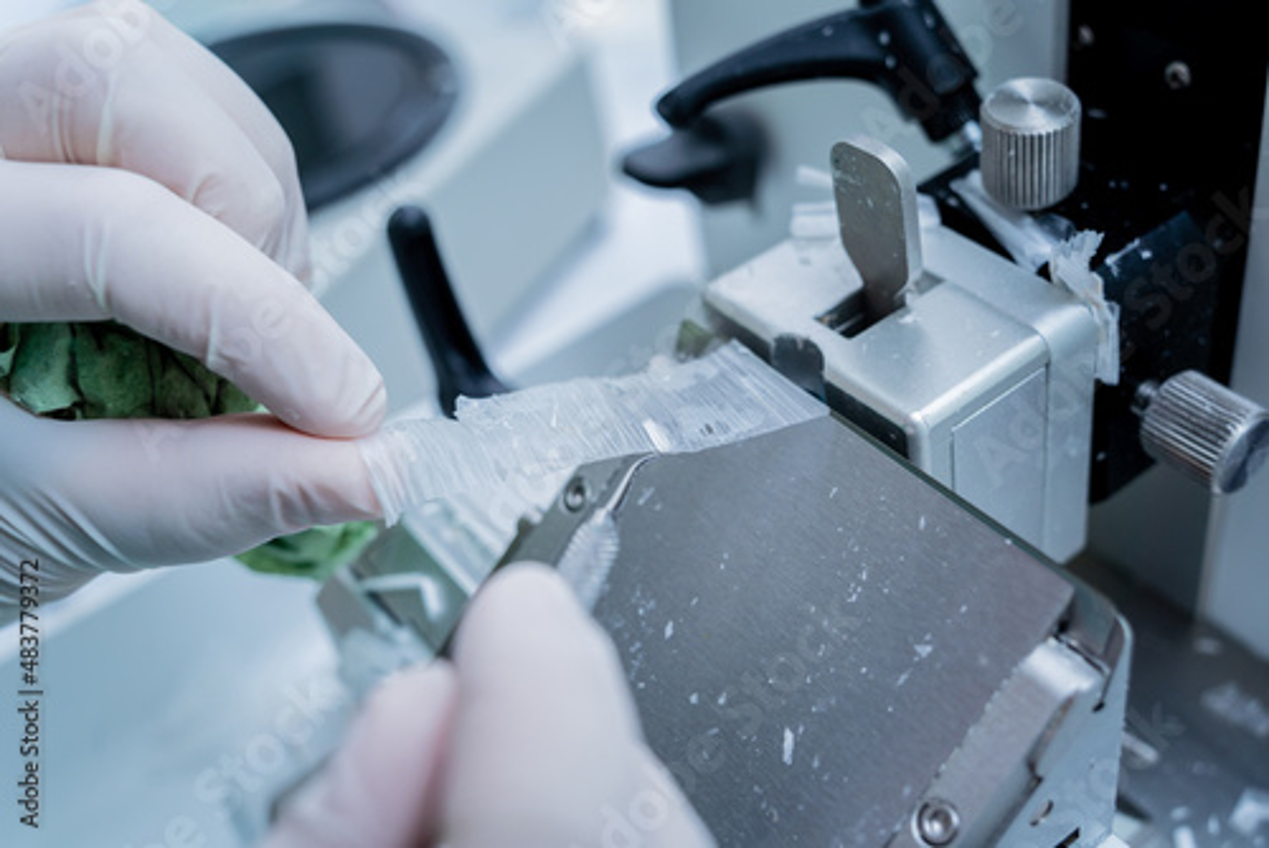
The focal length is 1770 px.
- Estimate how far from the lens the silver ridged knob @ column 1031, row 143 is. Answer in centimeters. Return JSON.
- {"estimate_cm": 31.0}
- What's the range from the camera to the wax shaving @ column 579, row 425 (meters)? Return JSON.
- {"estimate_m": 0.317}
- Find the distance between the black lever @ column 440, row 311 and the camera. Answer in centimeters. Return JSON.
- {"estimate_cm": 38.4}
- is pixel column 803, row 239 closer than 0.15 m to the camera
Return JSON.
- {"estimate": false}
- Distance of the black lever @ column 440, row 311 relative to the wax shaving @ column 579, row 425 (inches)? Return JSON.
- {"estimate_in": 3.1}
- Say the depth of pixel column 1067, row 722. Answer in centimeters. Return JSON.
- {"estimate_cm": 26.9}
